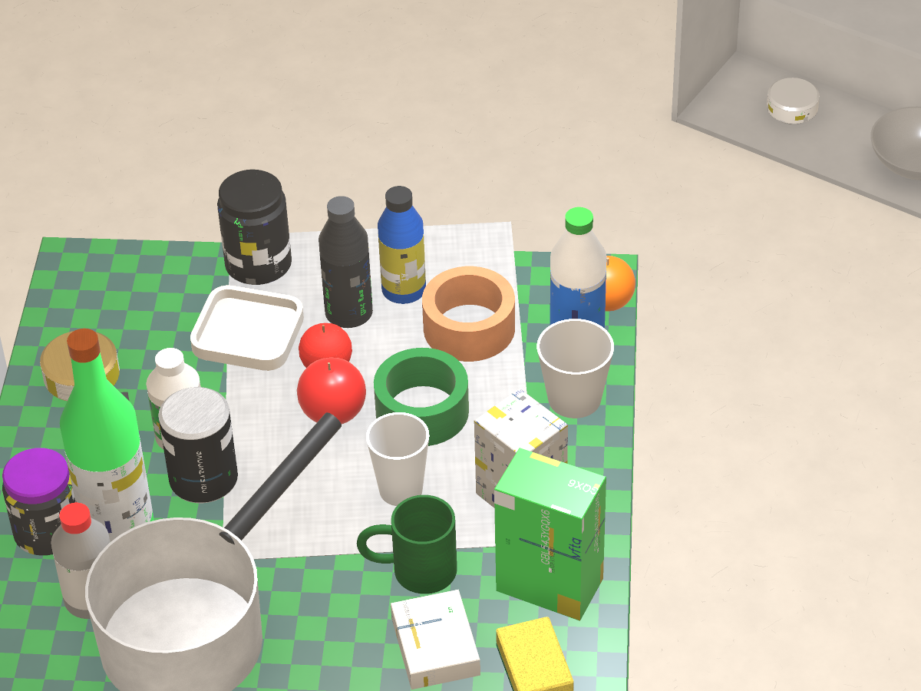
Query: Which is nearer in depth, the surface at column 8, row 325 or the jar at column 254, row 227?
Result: The jar at column 254, row 227.
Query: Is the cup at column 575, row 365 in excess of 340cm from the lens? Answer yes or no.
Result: No.
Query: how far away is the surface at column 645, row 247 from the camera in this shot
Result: Roughly 388cm.
